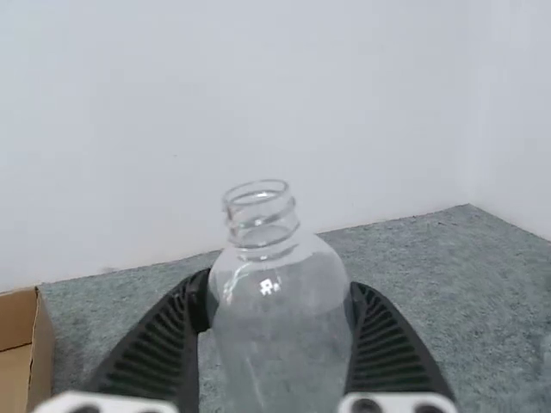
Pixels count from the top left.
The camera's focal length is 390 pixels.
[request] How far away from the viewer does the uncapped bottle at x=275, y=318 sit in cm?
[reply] 10.6 cm
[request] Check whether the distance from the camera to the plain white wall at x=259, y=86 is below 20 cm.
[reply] no
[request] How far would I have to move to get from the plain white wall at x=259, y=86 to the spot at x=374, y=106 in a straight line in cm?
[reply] 17.5 cm
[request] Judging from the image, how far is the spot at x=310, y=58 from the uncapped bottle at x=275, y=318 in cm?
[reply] 46.3 cm
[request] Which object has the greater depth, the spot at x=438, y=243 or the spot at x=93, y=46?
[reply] the spot at x=438, y=243
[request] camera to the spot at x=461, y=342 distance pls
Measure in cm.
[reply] 37.9 cm
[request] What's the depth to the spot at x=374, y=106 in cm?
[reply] 56.4 cm
